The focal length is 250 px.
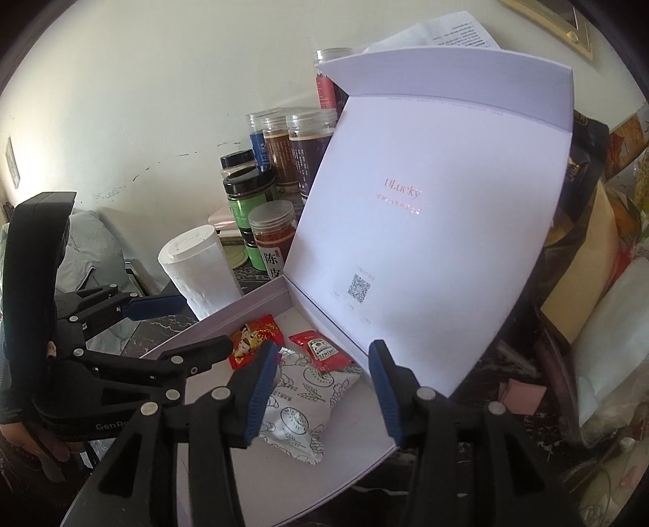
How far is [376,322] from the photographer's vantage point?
0.648 ft

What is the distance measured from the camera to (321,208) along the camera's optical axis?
24.9 cm

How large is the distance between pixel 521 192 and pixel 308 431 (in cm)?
23.2

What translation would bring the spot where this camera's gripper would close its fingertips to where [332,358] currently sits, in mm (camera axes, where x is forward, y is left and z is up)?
(105, -9, -39)

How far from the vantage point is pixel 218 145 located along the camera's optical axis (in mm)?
404

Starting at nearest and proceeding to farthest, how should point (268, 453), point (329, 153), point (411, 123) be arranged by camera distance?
1. point (411, 123)
2. point (268, 453)
3. point (329, 153)

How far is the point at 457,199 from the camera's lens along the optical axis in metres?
0.146

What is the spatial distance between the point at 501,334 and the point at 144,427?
1.128 feet

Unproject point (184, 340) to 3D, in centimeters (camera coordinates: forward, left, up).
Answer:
(25.6, 16.1, -7.1)

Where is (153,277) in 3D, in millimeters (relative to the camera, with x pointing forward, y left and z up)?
(752, 605, 13)

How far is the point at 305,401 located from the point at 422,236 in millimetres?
160

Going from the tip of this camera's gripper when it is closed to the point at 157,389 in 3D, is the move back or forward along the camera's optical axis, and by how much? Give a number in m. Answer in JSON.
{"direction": "back", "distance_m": 0.042}

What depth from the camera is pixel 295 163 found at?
0.896ft

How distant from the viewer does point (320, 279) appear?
0.816 ft

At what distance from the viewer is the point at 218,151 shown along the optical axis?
1.351 feet

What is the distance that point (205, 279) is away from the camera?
253 mm

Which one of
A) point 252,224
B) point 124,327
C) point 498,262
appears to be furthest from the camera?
point 124,327

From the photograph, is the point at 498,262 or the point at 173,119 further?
the point at 173,119

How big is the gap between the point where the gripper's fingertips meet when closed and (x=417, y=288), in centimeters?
8.5

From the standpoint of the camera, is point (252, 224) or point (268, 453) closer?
point (268, 453)

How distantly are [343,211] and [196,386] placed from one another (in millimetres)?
261

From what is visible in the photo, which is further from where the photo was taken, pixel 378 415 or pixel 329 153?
pixel 329 153

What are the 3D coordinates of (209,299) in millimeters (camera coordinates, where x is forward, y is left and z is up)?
(271, 132, -22)

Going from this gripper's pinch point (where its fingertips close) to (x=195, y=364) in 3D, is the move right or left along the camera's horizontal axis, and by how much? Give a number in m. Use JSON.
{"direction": "left", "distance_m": 0.074}

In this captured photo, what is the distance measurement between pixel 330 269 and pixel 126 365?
0.620ft

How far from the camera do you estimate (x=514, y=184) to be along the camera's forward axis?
0.375 ft

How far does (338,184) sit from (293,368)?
7.18 inches
